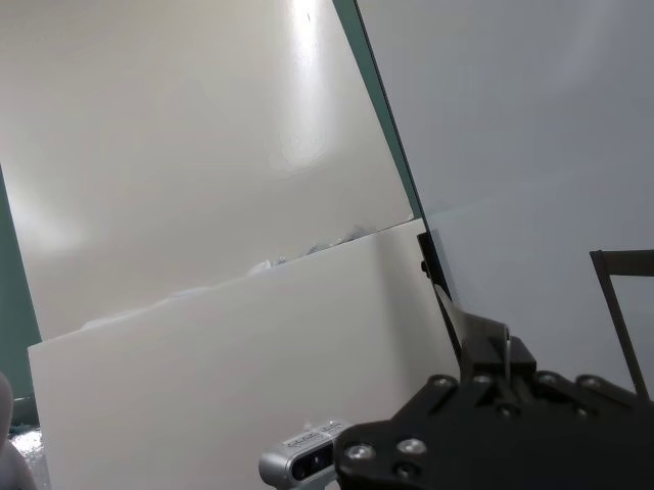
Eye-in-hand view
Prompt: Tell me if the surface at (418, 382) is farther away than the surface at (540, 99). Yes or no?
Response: Yes

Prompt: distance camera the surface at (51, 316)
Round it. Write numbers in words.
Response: One hundred twenty-eight centimetres

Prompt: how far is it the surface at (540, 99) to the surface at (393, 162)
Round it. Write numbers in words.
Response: Eighty-three centimetres

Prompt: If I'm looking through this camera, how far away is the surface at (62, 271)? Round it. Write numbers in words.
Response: One hundred twenty-eight centimetres

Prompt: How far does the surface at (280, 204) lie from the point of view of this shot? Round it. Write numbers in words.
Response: One hundred twenty-six centimetres

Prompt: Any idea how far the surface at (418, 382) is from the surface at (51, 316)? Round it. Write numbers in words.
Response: Seventy-six centimetres

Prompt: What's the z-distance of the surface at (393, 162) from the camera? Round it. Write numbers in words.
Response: One hundred twenty-five centimetres

